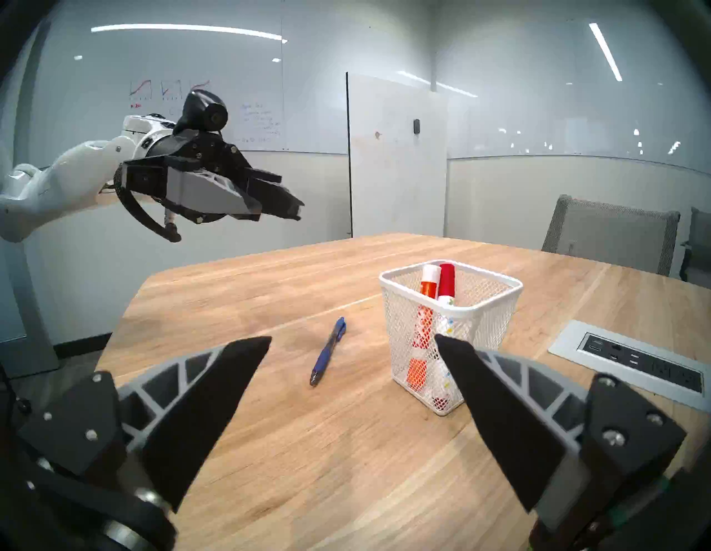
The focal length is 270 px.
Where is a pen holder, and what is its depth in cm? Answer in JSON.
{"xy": [477, 318], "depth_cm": 17.8}
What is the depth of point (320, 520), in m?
0.141
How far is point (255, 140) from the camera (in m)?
1.851
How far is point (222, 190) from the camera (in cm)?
17.6
